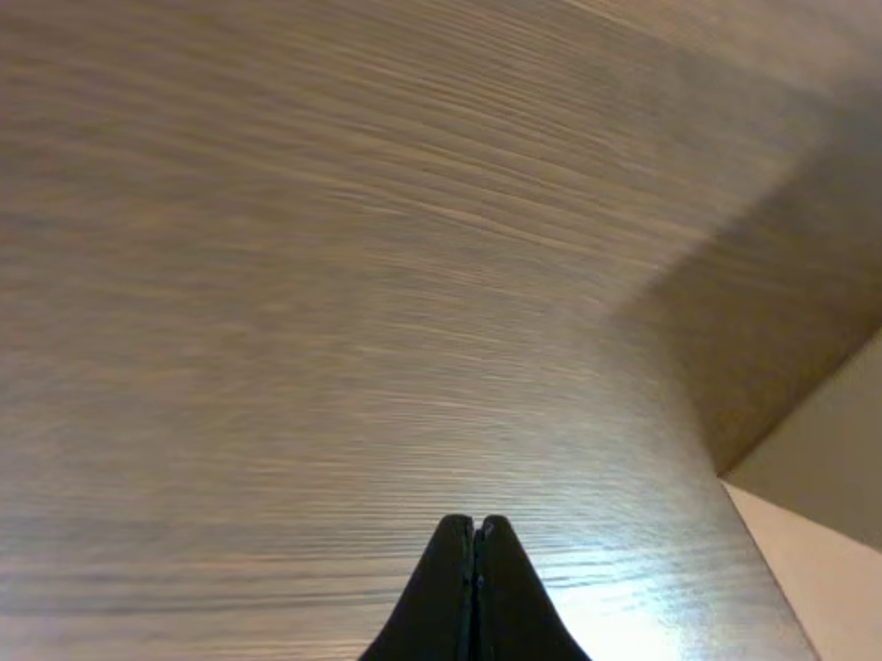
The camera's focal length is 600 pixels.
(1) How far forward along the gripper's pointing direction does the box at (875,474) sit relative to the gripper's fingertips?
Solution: 0.132m
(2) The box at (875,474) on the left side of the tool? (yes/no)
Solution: No
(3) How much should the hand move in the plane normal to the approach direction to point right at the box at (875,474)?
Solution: 0.170m right / 0.096m down
